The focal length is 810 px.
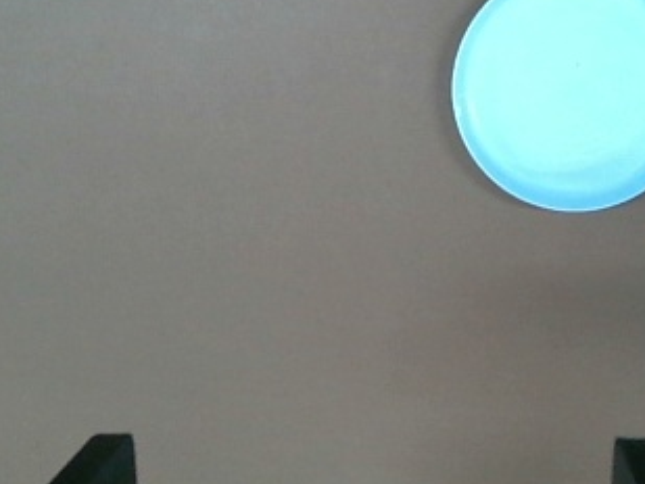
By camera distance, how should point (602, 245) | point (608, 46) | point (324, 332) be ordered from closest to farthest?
point (608, 46)
point (602, 245)
point (324, 332)

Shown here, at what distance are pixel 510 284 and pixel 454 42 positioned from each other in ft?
0.644

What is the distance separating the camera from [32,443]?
2.418 feet

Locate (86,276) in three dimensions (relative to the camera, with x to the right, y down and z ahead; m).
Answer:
(-0.191, 0.027, 0.696)

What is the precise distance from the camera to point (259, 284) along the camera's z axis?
2.208ft

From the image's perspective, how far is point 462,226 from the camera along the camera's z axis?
2.083ft

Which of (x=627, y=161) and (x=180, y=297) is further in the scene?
(x=180, y=297)

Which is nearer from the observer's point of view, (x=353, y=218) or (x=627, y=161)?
(x=627, y=161)

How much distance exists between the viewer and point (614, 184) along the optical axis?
23.52 inches

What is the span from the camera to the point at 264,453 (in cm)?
70.4

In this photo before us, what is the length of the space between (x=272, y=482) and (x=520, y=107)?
14.79 inches

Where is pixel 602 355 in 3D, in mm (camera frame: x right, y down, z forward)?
(226, 92, 638)

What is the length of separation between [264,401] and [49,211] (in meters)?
0.235

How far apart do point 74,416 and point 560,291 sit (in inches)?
16.56

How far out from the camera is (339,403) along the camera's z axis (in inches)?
26.92

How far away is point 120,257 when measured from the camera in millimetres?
688

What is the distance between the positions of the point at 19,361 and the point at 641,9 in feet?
1.901

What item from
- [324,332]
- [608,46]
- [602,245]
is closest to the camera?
[608,46]

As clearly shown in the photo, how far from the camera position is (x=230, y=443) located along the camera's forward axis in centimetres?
70.7

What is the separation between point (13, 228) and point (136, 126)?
0.136 metres

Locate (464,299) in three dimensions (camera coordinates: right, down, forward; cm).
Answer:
(11.5, 4.6, 64.7)

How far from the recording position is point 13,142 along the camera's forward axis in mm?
682

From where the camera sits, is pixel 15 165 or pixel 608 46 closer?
pixel 608 46
